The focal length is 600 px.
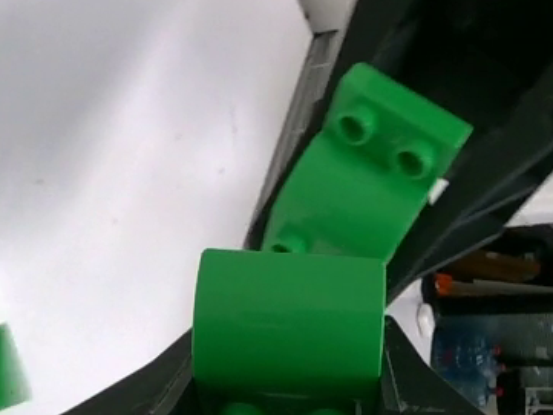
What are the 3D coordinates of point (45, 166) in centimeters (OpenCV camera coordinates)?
(-13.1, -2.3, 35.0)

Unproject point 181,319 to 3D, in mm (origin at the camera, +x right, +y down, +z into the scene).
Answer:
(-70, 84, 446)

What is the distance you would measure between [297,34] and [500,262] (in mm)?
4007

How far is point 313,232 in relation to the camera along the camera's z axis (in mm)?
152

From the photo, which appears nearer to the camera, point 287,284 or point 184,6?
point 287,284

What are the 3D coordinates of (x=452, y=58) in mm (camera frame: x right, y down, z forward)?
(56, -47, 194)

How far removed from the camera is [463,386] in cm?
404.9

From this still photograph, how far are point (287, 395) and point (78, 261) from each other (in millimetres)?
291

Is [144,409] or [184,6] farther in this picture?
[184,6]

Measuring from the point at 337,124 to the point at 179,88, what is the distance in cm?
35.2

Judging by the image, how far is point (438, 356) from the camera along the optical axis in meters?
4.18

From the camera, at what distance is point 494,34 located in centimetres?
18.3

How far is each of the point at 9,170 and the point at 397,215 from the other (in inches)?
9.92

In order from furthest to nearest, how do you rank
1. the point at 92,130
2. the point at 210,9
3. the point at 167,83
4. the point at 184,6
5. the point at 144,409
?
the point at 210,9
the point at 184,6
the point at 167,83
the point at 92,130
the point at 144,409

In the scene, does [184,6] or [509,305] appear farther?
[509,305]

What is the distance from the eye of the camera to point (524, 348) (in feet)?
14.01

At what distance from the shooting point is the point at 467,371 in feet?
13.30

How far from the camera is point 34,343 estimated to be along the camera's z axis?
12.87 inches

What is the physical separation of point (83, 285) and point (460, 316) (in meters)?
4.25

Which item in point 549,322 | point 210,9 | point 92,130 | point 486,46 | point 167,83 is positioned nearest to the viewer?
point 486,46

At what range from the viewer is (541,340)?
4.23 meters

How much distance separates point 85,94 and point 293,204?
0.27 metres

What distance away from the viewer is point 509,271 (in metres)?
4.28
